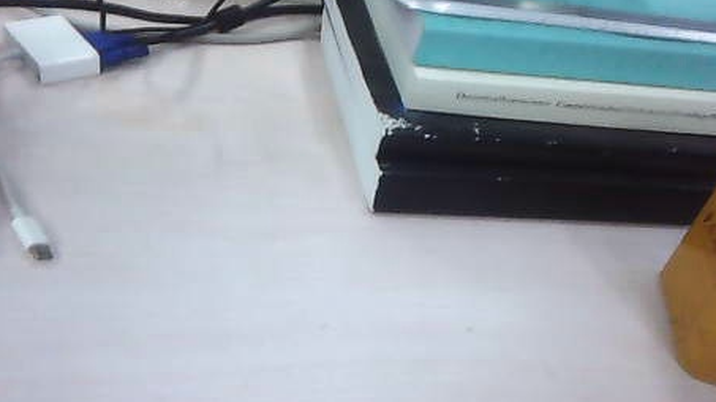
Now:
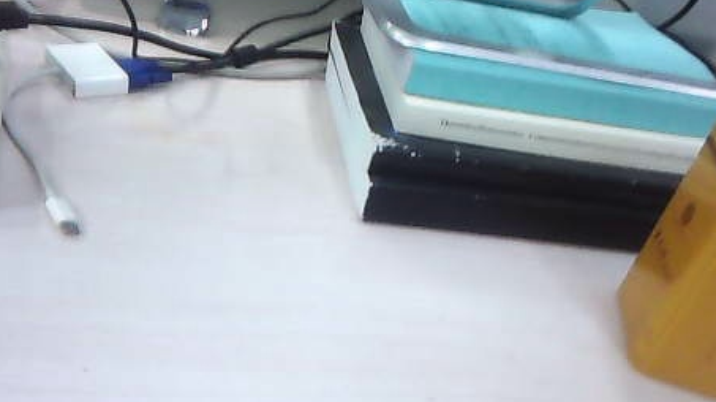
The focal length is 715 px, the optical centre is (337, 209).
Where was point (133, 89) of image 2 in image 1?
[106, 68]
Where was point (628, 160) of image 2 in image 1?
[666, 124]
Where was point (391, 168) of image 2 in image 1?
[402, 153]
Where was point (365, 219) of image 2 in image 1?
[376, 210]
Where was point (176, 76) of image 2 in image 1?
[153, 48]
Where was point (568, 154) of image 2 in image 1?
[599, 121]
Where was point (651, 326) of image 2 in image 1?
[705, 326]
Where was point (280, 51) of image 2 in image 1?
[268, 9]
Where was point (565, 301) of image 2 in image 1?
[602, 293]
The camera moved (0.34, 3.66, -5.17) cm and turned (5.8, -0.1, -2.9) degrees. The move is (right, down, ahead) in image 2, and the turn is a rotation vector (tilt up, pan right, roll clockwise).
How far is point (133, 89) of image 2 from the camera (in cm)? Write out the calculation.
Same point in image 1: (106, 68)
Lens distortion: small
With the camera's turn undone = (106, 68) rotated by (-5.8, 0.1, 2.9) degrees = (116, 131)
Shift in y = 131 - 89 = 42 px
Pixels from centre = 131 - 209 = -78 px
Depth = (focal length * move down - pixels from centre * move ahead) / shift = (715 * 3.66 - (-78) * (-5.17)) / 42 = (2616.9 - 403.26) / 42 = 2213.64 / 42 = 52.7 cm
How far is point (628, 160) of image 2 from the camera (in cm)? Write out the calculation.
Same point in image 1: (666, 124)
Lens distortion: small
With the camera's turn undone = (666, 124) rotated by (-5.8, 0.1, 2.9) degrees = (668, 213)
Shift in y = 213 - 160 = 53 px
Pixels from centre = 213 - 209 = 4 px
Depth = (focal length * move down - pixels from centre * move ahead) / shift = (715 * 3.66 - 4 * (-5.17)) / 53 = (2616.9 - (-20.68)) / 53 = 2637.58 / 53 = 49.8 cm
